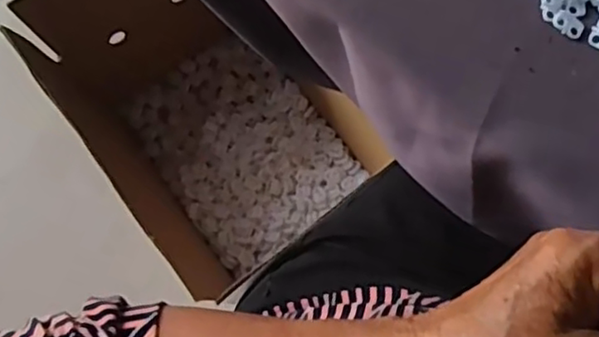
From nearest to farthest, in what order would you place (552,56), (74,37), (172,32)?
(552,56), (74,37), (172,32)

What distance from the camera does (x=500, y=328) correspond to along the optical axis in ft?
0.815

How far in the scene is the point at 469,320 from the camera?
0.258 m

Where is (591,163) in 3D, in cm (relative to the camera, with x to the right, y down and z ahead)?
(16.3, -0.3, 34.9)

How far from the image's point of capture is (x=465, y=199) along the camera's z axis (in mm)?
412

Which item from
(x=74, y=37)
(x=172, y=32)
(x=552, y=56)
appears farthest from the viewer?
(x=172, y=32)

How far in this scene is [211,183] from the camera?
0.881 meters

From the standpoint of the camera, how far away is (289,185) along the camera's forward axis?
2.858ft

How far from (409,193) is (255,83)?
0.502m

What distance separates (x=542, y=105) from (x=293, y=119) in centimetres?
56.9

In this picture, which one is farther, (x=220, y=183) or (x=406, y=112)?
(x=220, y=183)

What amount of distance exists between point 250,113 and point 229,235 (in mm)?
174

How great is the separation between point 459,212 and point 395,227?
4.7cm

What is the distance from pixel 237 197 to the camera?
2.859 feet

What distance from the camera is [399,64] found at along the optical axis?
14.80 inches

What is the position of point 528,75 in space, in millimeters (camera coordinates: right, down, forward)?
(133, -54, 362)

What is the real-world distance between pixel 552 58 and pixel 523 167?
6.8 cm

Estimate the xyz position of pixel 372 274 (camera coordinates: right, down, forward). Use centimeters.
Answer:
(4.5, 6.4, 40.2)

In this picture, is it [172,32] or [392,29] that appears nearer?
[392,29]

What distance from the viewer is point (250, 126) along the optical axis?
0.904 metres

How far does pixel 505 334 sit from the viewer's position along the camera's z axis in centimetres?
24.7

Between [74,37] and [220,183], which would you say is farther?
[220,183]

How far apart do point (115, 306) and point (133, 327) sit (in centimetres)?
1.8
